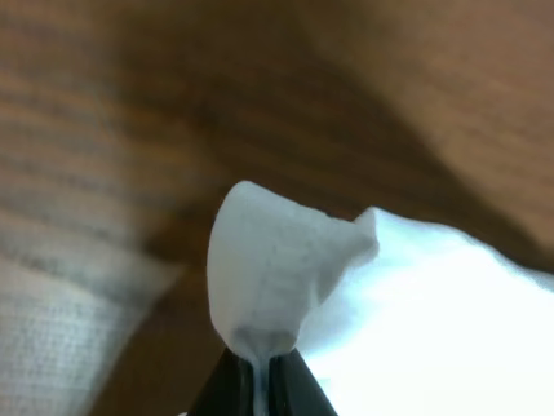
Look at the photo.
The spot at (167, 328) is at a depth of 0.151 m.
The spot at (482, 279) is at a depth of 0.185 m.
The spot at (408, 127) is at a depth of 0.158 m.
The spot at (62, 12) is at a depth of 0.123 m.
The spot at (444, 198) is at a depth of 0.168 m.
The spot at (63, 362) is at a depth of 0.145 m.
